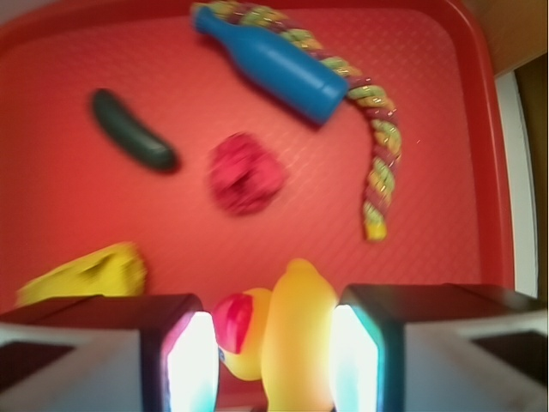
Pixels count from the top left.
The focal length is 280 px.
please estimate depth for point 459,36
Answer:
Approx. 7.9 inches.
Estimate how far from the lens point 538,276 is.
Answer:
Approx. 8.4 inches.
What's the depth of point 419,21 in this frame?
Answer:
Approx. 8.1 inches.
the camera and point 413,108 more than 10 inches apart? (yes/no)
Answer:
No.
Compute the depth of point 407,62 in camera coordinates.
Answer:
Approx. 8.0 inches.
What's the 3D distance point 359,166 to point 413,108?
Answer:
Approx. 2.4 inches.
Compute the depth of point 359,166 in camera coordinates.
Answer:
Approx. 8.0 inches.
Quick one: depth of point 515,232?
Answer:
Approx. 8.4 inches.
